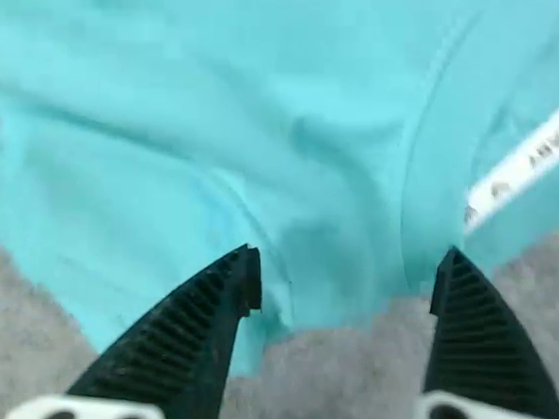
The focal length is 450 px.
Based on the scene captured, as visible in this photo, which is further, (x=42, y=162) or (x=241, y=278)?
(x=42, y=162)

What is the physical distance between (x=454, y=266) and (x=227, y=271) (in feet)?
0.197

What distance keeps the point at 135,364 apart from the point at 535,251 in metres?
0.144

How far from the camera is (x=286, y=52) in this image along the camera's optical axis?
0.445ft

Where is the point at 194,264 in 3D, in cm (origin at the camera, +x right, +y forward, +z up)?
(-3.2, 16.8, -2.1)

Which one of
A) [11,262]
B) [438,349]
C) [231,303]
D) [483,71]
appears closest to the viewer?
[438,349]

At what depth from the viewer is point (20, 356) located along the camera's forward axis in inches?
7.53

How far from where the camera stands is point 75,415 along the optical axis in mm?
74

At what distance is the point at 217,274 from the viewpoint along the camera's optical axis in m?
0.119

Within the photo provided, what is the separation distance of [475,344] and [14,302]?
169 mm

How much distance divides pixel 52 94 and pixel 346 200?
0.100m

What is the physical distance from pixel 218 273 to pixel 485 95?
9.6 cm

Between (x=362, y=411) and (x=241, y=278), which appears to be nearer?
(x=241, y=278)

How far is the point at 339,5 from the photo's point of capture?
13.0 centimetres

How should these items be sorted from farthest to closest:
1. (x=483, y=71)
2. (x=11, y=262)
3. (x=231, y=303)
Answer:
(x=11, y=262) → (x=483, y=71) → (x=231, y=303)

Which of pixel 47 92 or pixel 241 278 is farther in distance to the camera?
pixel 47 92

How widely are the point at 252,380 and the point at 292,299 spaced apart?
1.98 inches

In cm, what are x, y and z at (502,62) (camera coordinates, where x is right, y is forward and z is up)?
(6.6, 13.6, 4.3)

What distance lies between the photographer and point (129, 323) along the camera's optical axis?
18.3 centimetres

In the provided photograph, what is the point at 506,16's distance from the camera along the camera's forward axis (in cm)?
13.1

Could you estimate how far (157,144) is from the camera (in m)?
0.150

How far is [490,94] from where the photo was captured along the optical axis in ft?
0.455

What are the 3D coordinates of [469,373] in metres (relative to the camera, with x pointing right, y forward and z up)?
(0.035, 0.085, -0.030)
